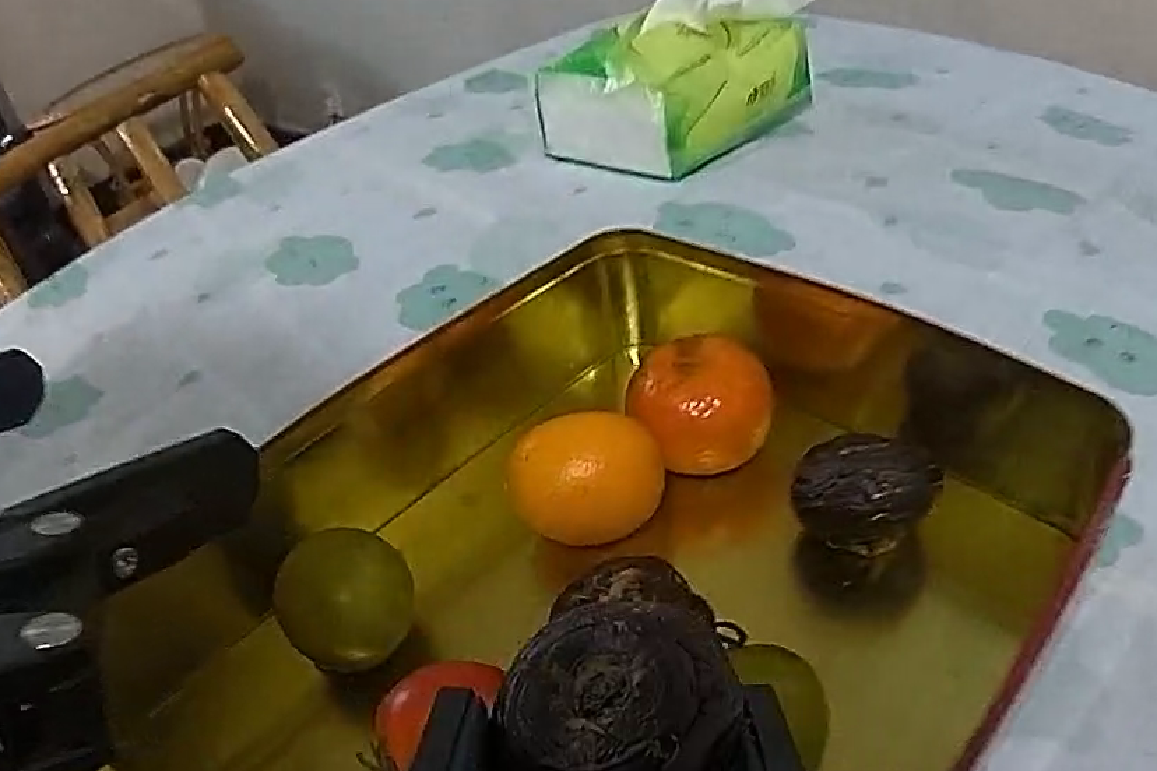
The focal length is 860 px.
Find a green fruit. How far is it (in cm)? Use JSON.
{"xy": [341, 597], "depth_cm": 20.1}
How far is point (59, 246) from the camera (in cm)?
179.2
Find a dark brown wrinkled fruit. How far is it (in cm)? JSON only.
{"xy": [614, 746], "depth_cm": 10.4}
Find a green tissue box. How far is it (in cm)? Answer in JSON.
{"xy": [678, 94], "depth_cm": 38.2}
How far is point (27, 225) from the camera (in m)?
1.731
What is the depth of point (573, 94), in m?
0.415
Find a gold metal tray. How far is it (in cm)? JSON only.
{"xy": [1054, 409], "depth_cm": 19.3}
